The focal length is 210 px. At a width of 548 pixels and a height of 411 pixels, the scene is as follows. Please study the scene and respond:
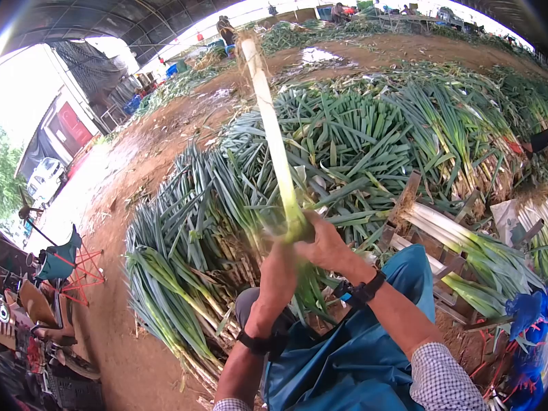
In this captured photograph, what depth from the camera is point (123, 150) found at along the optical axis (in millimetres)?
2913

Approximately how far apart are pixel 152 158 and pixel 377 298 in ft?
8.394

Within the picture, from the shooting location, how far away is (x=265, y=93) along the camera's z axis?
0.299m

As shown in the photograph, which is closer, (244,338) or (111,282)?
(244,338)

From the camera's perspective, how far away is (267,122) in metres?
0.322

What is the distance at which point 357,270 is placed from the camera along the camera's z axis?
32.0 cm

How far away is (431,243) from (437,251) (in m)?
0.058

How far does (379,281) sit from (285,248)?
186 millimetres

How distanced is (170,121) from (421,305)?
3.446 metres

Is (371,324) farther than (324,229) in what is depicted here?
Yes

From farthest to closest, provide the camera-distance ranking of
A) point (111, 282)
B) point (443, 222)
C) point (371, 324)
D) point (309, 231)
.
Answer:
point (111, 282), point (443, 222), point (371, 324), point (309, 231)

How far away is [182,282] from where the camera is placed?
33.52 inches

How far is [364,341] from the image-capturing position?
0.380m

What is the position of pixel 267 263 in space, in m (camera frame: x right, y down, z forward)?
(-0.011, 0.106, 0.373)

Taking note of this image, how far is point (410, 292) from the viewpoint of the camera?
0.378 metres

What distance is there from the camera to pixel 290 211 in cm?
37.7

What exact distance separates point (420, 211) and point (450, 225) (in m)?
0.159

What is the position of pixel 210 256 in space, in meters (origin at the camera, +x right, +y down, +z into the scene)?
(-0.320, 0.255, 1.004)

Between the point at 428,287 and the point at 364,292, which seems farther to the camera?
the point at 428,287

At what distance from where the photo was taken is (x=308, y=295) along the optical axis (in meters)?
0.481

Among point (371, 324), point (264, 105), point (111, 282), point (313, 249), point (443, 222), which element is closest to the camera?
point (264, 105)

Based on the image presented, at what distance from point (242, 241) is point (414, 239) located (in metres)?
0.860

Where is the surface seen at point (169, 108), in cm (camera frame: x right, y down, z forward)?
(-190.2, -177.9, 321.7)
